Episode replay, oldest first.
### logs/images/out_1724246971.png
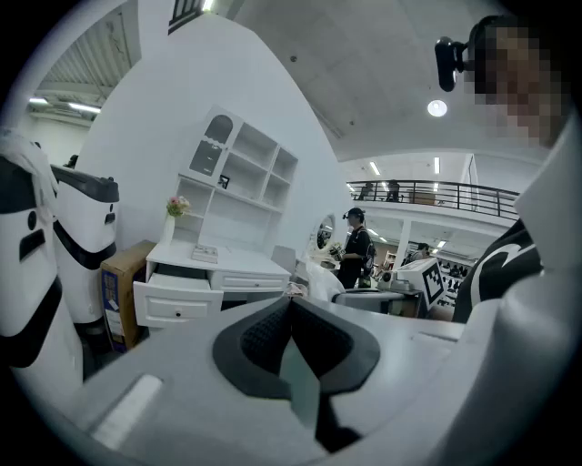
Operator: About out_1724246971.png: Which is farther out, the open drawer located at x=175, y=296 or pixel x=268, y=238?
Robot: Looks like pixel x=268, y=238.
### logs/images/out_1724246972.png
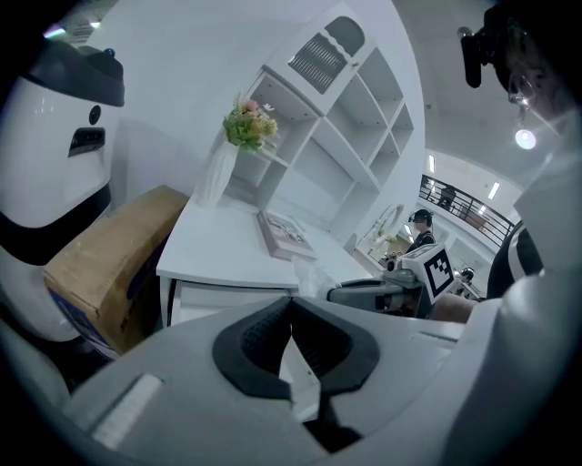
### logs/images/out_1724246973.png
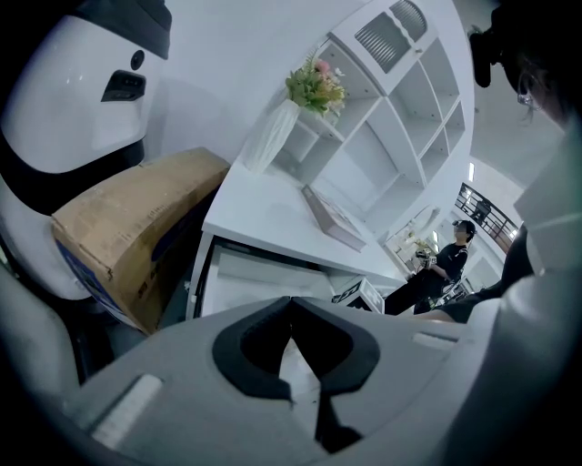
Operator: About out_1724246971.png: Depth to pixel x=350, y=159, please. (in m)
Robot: 4.78 m from the camera.
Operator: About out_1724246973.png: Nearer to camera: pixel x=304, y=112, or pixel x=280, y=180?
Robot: Pixel x=304, y=112 is the nearer one.
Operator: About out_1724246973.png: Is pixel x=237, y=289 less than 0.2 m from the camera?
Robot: no
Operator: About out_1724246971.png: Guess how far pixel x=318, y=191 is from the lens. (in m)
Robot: Maybe 2.08 m.
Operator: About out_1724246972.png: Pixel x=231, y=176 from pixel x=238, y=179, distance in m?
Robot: 0.04 m or so.
